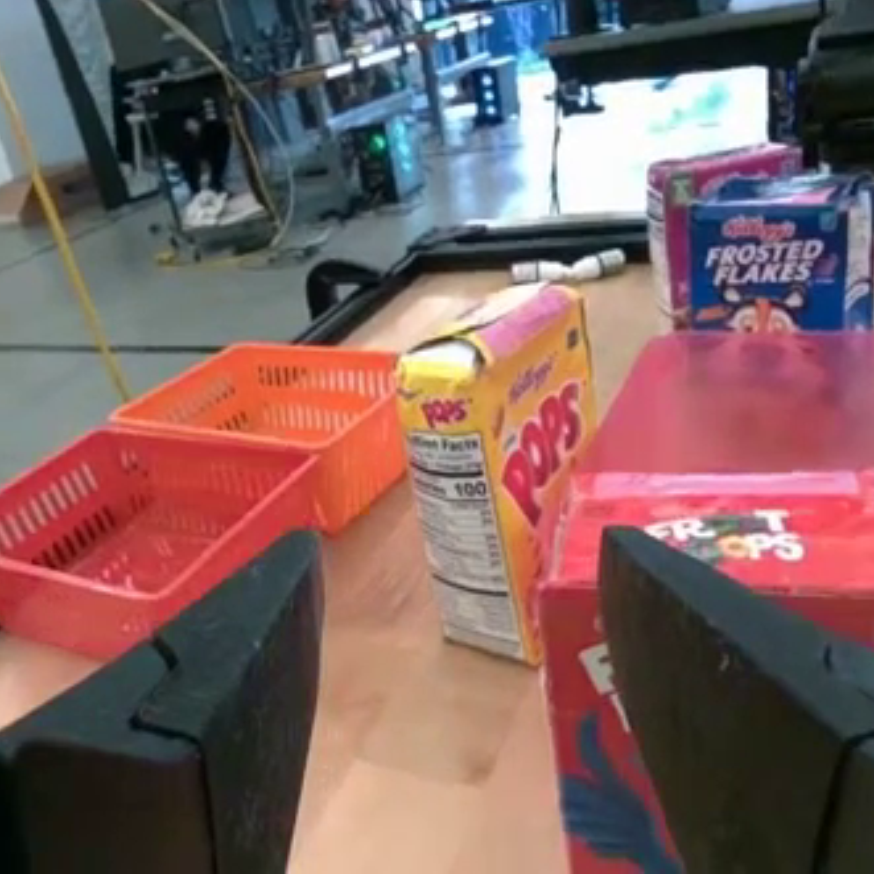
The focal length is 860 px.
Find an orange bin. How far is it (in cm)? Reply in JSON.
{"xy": [120, 529], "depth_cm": 45.2}
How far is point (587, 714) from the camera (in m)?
0.183
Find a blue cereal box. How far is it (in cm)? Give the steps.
Location: (782, 228)
Edge pixels: (782, 178), (782, 331)
Size in pixels = 331 − 178 = 153 px
Actual size ≈ 7.0 cm
Distance from the camera = focal length × actual size / size in pixels = 860 × 7.0 / 153 = 39.3 cm
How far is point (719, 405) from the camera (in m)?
0.403
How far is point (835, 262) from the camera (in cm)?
36.9
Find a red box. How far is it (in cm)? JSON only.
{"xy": [819, 539], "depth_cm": 16.1}
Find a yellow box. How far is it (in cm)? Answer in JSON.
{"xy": [495, 381], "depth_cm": 27.7}
